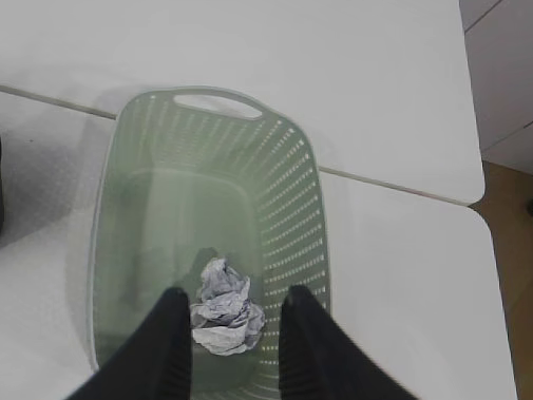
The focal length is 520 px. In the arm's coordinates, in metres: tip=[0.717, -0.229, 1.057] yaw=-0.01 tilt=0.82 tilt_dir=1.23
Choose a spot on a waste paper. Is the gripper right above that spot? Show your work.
Waste paper: at (225, 320)
Going straight down, the gripper lands at: (97, 351)
Gap right in the picture ≈ 0.081 m
Gap up in the picture ≈ 0.019 m
Picture right, in the arm's axes = (cos(yaw), sin(yaw)) = (cos(-0.01), sin(-0.01)) = (1.000, -0.010)
Picture up, in the arm's axes = (-sin(yaw), cos(yaw)) = (0.010, 1.000)
Move = gap right × picture right + gap up × picture up = 0.081 × (1.000, -0.010) + 0.019 × (0.010, 1.000) = (0.081, 0.018) m
New position = tip + move = (0.717, -0.229) + (0.081, 0.018) = (0.798, -0.211) m
Distance to move = √(0.081² + 0.018²) = 0.083 m
Lined up (within 0.02 m)? 0.083 ≥ 0.02, so no
